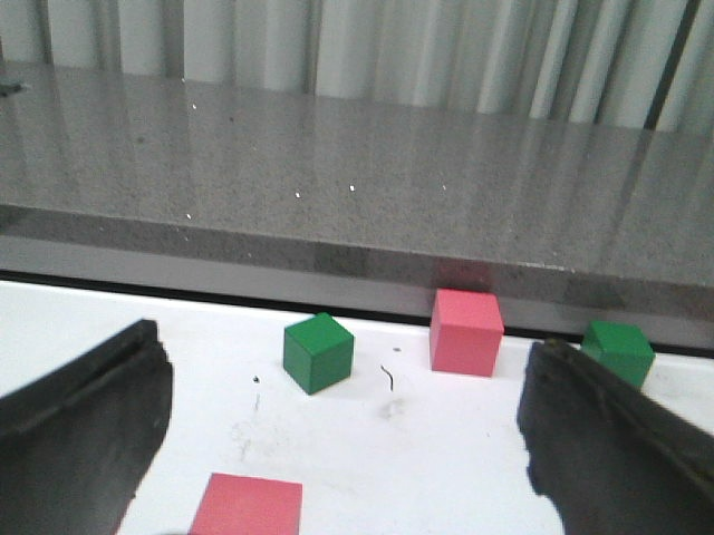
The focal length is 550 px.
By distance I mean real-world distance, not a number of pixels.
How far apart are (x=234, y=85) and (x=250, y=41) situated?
9.7 cm

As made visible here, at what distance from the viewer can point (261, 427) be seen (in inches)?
18.00

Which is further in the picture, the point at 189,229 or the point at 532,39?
the point at 532,39

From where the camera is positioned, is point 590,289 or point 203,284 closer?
point 590,289

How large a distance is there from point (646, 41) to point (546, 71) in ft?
0.592

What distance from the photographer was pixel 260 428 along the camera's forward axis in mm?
456

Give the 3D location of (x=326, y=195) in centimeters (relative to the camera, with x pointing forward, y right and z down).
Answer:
(66.5, -3.8, -5.7)

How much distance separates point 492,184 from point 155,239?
43.9 centimetres

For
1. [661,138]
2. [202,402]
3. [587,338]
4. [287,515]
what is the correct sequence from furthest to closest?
1. [661,138]
2. [587,338]
3. [202,402]
4. [287,515]

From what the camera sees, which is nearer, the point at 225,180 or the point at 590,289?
the point at 590,289

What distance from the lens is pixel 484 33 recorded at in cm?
105.8

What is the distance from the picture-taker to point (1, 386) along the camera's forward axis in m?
0.475

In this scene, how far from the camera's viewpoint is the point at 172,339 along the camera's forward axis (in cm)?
54.5

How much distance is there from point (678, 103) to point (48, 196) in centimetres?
109.6

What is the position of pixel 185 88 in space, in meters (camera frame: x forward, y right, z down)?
(1.074, -0.336, -0.301)

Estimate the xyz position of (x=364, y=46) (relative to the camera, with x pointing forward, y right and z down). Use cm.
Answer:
(108.4, 1.3, -38.8)

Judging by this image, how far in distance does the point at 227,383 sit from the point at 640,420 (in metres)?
0.464

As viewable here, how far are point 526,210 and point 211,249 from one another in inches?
14.89

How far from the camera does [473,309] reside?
534 millimetres

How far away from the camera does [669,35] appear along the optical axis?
1.018m

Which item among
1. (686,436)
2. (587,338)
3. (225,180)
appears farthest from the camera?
(225,180)

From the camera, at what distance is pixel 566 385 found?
9.0 cm

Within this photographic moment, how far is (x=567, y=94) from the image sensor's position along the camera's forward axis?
1.116 meters
